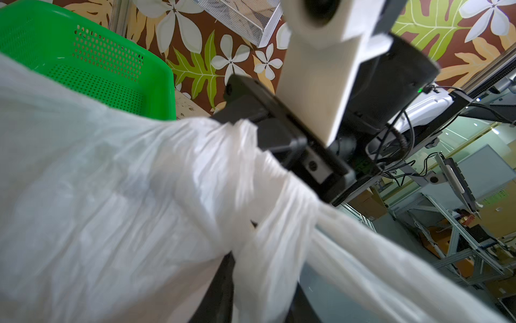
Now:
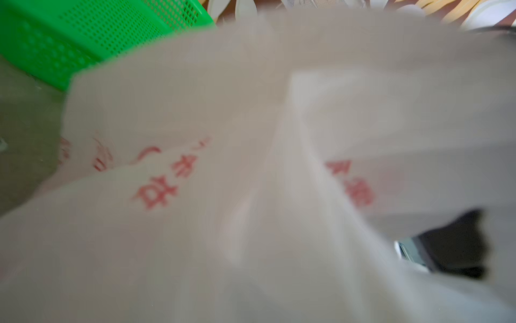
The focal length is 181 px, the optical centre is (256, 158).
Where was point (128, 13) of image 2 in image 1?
[80, 80]
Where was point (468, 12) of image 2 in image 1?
out of view
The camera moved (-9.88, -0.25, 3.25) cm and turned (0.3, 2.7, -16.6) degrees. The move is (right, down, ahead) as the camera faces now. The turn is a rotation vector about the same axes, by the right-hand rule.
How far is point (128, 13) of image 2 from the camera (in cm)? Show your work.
Match in image 1: (80, 80)
Lens distortion: small, but non-square pixels can throw off triangulation
Depth ≈ 36.2 cm
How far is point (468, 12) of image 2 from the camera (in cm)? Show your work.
Match in image 1: out of view, so can't triangulate
Depth ≈ 44.8 cm
